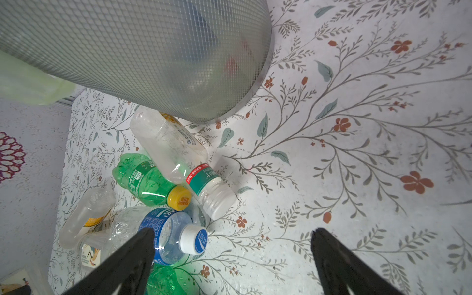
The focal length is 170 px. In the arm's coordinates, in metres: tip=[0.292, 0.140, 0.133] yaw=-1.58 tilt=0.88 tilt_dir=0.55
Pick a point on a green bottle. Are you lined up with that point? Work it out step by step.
Green bottle: pixel (138, 176)
Where the gripper would land if lowered straight down: (287, 211)
Error right in the picture ≈ -0.200 m
Error up in the picture ≈ 0.041 m
Picture right, in the arm's axes = (cos(yaw), sin(yaw)) = (cos(-1.58), sin(-1.58)) = (-0.009, -1.000)
Picture up, in the arm's axes = (-sin(yaw), cos(yaw)) = (1.000, -0.009)
Move = error right × picture right + error up × picture up = -0.200 × (-0.009, -1.000) + 0.041 × (1.000, -0.009) = (0.043, 0.200) m
Target = tip + move = (0.292, 0.140) + (0.043, 0.200) = (0.335, 0.340) m
Distance to move = √(0.043² + 0.200²) = 0.205 m
Lined up (within 0.02 m)? 0.205 ≥ 0.02, so no
